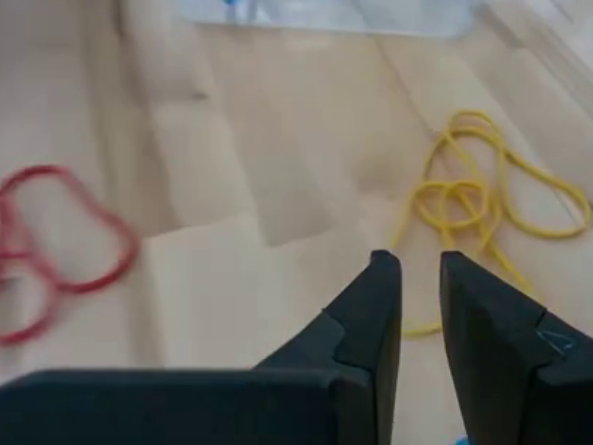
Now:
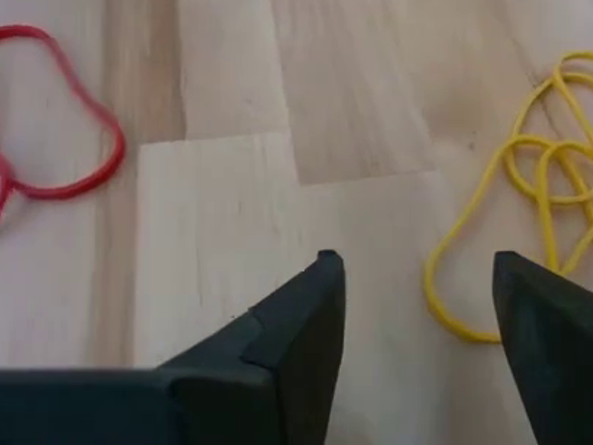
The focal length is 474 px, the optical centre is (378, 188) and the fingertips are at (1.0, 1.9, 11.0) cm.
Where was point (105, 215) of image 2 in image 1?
[130, 296]
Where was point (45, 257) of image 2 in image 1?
[93, 334]
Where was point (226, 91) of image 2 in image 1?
[203, 186]
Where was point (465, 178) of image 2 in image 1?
[388, 222]
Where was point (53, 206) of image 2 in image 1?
[90, 296]
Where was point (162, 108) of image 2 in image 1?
[157, 207]
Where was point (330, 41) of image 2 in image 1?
[275, 135]
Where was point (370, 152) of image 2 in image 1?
[317, 213]
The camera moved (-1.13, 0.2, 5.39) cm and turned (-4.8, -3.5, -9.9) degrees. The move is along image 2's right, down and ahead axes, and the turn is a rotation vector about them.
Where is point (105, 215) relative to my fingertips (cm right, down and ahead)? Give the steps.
Match in image 1: (130, 296)
Lens distortion: small
With the camera's turn undone = (130, 296) rotated by (4.8, 3.5, 9.9) degrees = (158, 213)
Parallax in x = 158 - 105 = 53 px
Pixels from centre = 158 - 378 = -220 px
Depth = (focal length · move right - pixels from centre · move ahead) / parallax = (474 · (-1.13) - (-220) · 5.39) / 53 = (-535.62 - (-1185.8)) / 53 = 650.18 / 53 = 12.3 cm
Right of the camera = (x - centre x) · depth / focal length = (105 - 378) · 12.3 / 474 = -7.1 cm
Down from the camera = (y - centre y) · depth / focal length = (215 - 188) · 12.3 / 474 = 0.7 cm
Offset = (right, down, depth) - fingertips = (-7.1, 0.7, 12.3) - (1.0, 1.9, 11.0) = (-8.1, -1.2, 1.3) cm
Would closing now pinch that exact spot? no
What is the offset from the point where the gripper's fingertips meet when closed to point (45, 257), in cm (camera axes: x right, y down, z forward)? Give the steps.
Match in image 1: (93, 334)
Lens distortion: small
With the camera's turn undone = (93, 334) rotated by (4.8, 3.5, 9.9) degrees = (119, 242)
Parallax in x = 119 - 45 = 74 px
Pixels from centre = 119 - 378 = -259 px
Depth = (focal length · move right - pixels from centre · move ahead) / parallax = (474 · (-1.13) - (-259) · 5.39) / 74 = (-535.62 - (-1396.01)) / 74 = 860.39 / 74 = 11.6 cm
Right of the camera = (x - centre x) · depth / focal length = (45 - 378) · 11.6 / 474 = -8.1 cm
Down from the camera = (y - centre y) · depth / focal length = (257 - 188) · 11.6 / 474 = 1.7 cm
Offset = (right, down, depth) - fingertips = (-8.1, 1.7, 11.6) - (1.0, 1.9, 11.0) = (-9.1, -0.2, 0.6) cm
Would closing now pinch that exact spot? no
